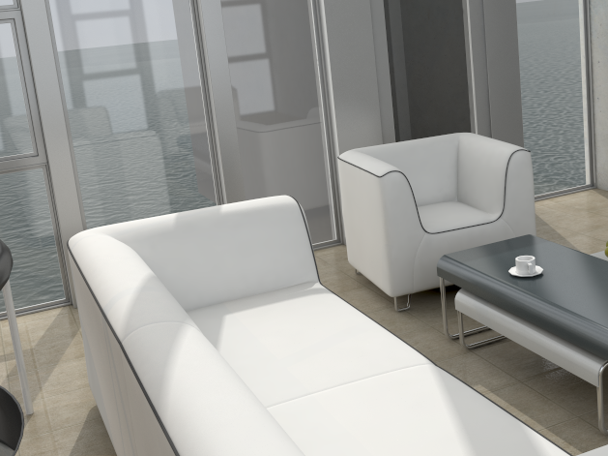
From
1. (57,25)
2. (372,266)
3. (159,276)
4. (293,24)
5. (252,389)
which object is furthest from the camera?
(293,24)

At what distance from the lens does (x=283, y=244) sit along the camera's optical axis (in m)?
3.56

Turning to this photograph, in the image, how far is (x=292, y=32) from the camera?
199 inches

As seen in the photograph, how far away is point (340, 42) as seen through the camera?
504 cm

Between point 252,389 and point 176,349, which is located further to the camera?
point 252,389

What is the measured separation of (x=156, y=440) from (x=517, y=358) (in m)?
1.96

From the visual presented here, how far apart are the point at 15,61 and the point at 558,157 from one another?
3.58m

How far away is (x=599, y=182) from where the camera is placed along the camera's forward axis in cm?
601

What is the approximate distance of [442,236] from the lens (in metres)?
4.12

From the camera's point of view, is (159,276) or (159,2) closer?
(159,276)

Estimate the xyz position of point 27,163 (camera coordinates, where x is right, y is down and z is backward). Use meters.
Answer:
(-1.45, -0.35, -4.64)

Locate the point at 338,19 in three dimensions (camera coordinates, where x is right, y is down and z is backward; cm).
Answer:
(20, -123, -501)

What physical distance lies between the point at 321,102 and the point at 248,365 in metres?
2.70

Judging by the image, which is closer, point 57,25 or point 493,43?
point 57,25

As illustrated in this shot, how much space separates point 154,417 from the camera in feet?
6.28

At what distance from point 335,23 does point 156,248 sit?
2198 millimetres

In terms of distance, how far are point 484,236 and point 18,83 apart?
2537 millimetres

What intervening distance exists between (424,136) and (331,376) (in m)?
3.03

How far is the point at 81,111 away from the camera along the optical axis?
186 inches

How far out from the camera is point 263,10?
4.95 m

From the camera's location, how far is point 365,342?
2874 millimetres

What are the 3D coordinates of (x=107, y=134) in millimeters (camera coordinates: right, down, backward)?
(-1074, -518, -4788)

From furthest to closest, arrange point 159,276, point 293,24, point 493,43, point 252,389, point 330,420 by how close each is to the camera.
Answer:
point 493,43 → point 293,24 → point 159,276 → point 252,389 → point 330,420
